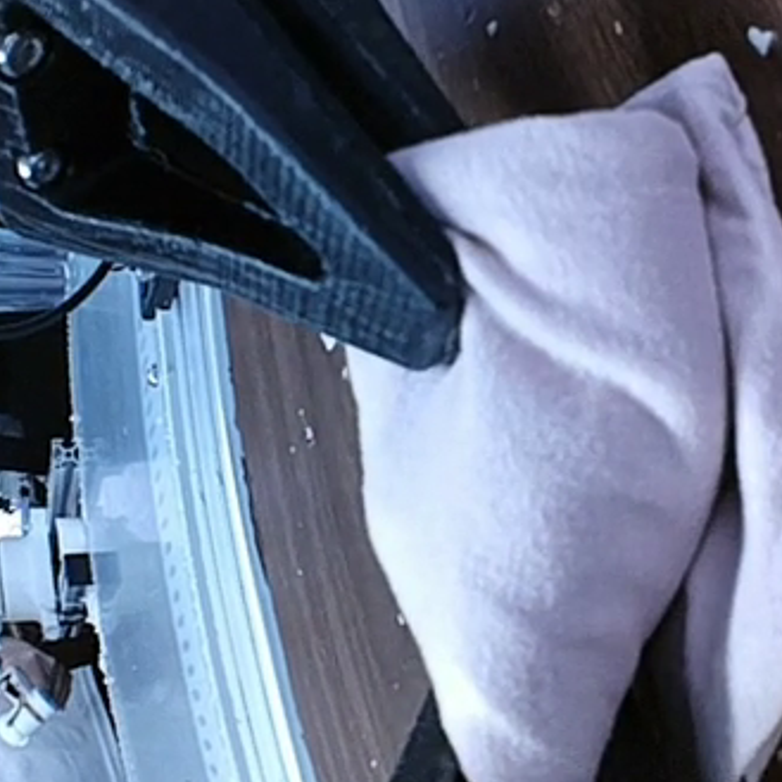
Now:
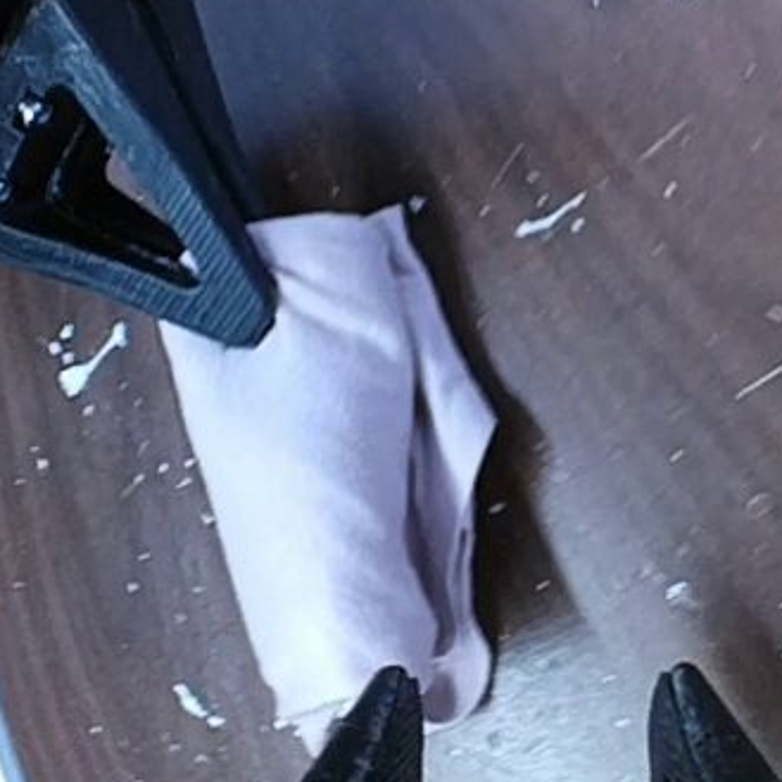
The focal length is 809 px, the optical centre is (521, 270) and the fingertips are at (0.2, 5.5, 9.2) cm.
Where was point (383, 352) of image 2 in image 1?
[657, 420]
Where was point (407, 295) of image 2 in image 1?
[726, 263]
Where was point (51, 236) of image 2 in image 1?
[119, 217]
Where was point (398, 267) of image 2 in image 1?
[712, 195]
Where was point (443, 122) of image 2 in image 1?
out of view
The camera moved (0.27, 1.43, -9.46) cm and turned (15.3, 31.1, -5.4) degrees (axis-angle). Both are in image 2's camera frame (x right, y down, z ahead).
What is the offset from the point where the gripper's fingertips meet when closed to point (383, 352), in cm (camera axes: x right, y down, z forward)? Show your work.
Same point in image 1: (657, 420)
Lens distortion: small
With the camera's turn undone = (657, 420) rotated by (-15.3, -31.1, 5.4) degrees = (160, 677)
Disparity in y = 677 - 352 = 325 px
Pixels from centre = 677 - 270 = 407 px
Depth = (focal length * move down - pixels from centre * move ahead) / disparity = (809 * 1.43 - 407 * (-9.46)) / 325 = (1156.87 - (-3850.22)) / 325 = 5007.09 / 325 = 15.4 cm
Right of the camera = (x - centre x) * depth / focal length = (383 - 521) * 15.4 / 809 = -2.6 cm
Down from the camera = (y - centre y) * depth / focal length = (352 - 270) * 15.4 / 809 = 1.6 cm
Offset = (right, down, depth) - fingertips = (-2.6, 1.6, 15.4) - (0.2, 5.5, 9.2) = (-2.8, -3.9, 6.2) cm
Between the fingers? no
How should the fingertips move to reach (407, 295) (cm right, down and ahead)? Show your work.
Same point in image 1: (726, 263)
Lens distortion: small
With the camera's turn undone = (726, 263) rotated by (-15.3, -31.1, 5.4) degrees = (261, 489)
Disparity in y = 489 - 295 = 194 px
Pixels from centre = 489 - 270 = 219 px
Depth = (focal length * move down - pixels from centre * move ahead) / disparity = (809 * 1.43 - 219 * (-9.46)) / 194 = (1156.87 - (-2071.74)) / 194 = 3228.61 / 194 = 16.6 cm
Right of the camera = (x - centre x) * depth / focal length = (407 - 521) * 16.6 / 809 = -2.3 cm
Down from the camera = (y - centre y) * depth / focal length = (295 - 270) * 16.6 / 809 = 0.5 cm
Offset = (right, down, depth) - fingertips = (-2.3, 0.5, 16.6) - (0.2, 5.5, 9.2) = (-2.5, -5.0, 7.4) cm
Between the fingers? no
